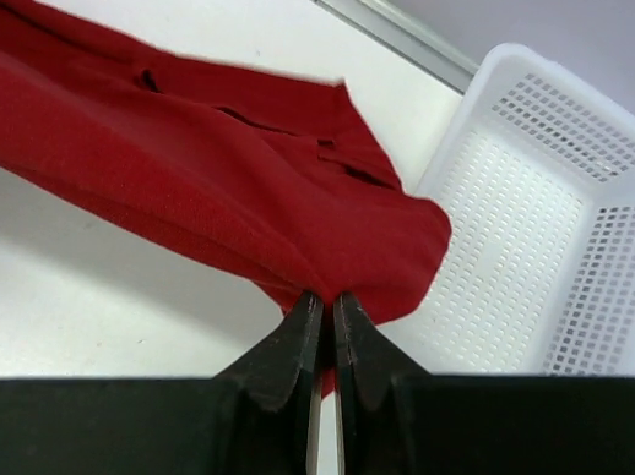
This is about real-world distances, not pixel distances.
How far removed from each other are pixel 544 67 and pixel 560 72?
19 millimetres

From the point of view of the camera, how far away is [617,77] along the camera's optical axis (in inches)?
19.37

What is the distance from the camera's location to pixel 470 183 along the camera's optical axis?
1.809 feet

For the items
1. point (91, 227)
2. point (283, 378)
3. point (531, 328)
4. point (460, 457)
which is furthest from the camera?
point (531, 328)

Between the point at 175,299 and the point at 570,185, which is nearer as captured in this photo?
the point at 175,299

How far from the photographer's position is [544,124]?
1.759 ft

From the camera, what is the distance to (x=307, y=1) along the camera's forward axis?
21.42 inches

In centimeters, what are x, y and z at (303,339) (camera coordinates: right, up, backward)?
(-0.3, -2.1, -9.9)

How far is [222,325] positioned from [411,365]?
0.400 metres

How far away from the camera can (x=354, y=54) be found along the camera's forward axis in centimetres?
54.7

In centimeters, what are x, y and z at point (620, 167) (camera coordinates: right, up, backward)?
(34.8, 8.1, -54.1)

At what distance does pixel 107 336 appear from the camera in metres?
0.442

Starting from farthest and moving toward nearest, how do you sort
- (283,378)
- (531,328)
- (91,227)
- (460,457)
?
(531,328) → (91,227) → (283,378) → (460,457)

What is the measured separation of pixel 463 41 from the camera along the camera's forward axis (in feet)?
1.820

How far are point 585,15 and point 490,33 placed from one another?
102 mm

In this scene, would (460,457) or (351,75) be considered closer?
(460,457)

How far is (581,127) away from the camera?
521 mm

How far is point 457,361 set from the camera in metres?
0.513

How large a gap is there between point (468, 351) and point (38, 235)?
1.450 ft

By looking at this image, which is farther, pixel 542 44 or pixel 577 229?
pixel 577 229

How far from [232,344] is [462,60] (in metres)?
0.423

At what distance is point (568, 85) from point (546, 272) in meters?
0.210

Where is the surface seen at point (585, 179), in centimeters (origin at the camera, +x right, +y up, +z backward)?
(32.5, 7.1, -57.5)
